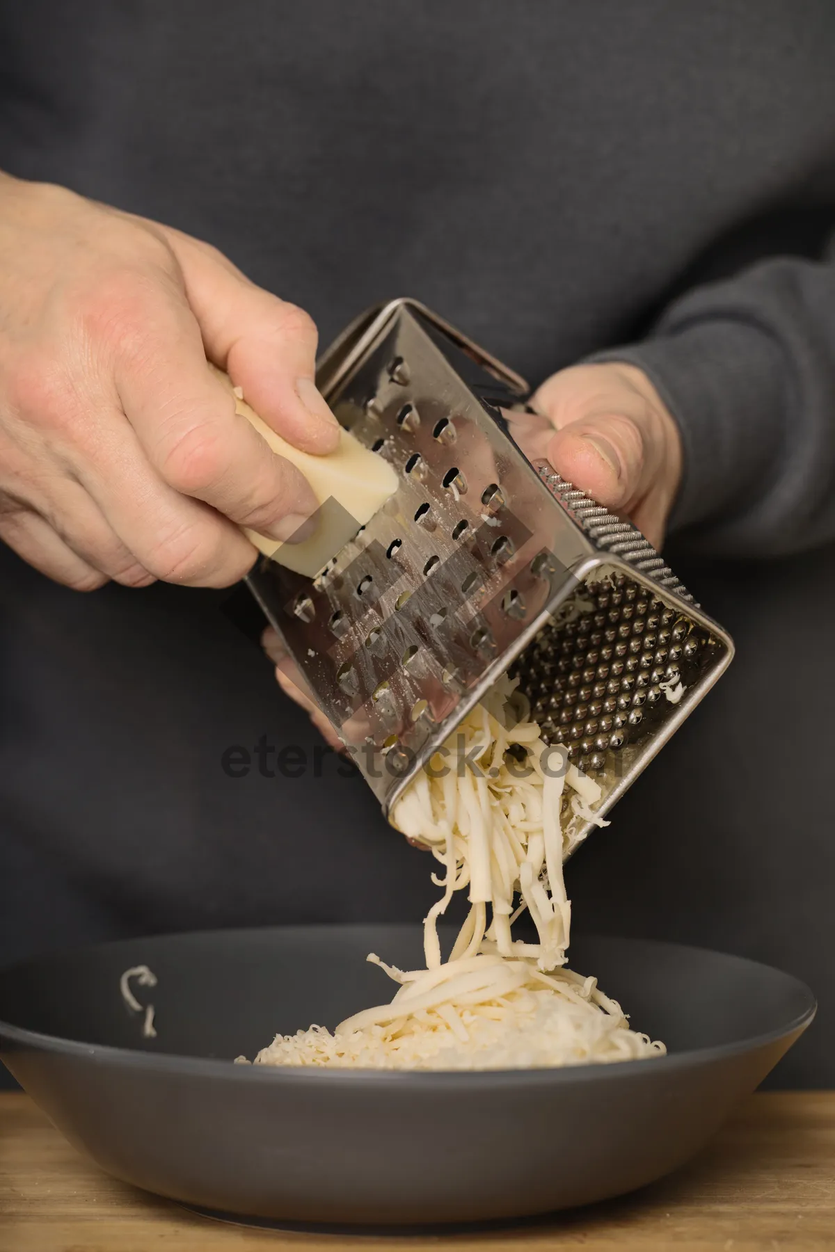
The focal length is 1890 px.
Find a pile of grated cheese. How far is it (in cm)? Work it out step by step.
Position in the image: (486, 963)
Opposite edges: (456, 1068), (523, 696)
Apparent size = sqrt((523 - 456)^2 + (1068 - 696)^2) = 378 px
Actual size: about 11.1 cm
Depth = focal length * actual size / apparent size = 1890 * 11.1 / 378 = 55.5 cm
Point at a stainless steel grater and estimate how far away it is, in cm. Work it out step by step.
Position in the image: (481, 577)
Opposite edges: (323, 356), (627, 784)
Apparent size = sqrt((627 - 323)^2 + (784 - 356)^2) = 525 px
Actual size: about 14.9 cm
Depth = focal length * actual size / apparent size = 1890 * 14.9 / 525 = 53.6 cm
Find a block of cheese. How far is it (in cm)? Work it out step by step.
Position in the image: (333, 490)
Opposite edges: (225, 375), (336, 552)
Apparent size = sqrt((336 - 225)^2 + (552 - 375)^2) = 209 px
Actual size: about 6.0 cm
Depth = focal length * actual size / apparent size = 1890 * 6.0 / 209 = 54.3 cm
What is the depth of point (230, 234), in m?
0.71
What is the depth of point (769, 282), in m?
0.70
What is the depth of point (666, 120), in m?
0.71
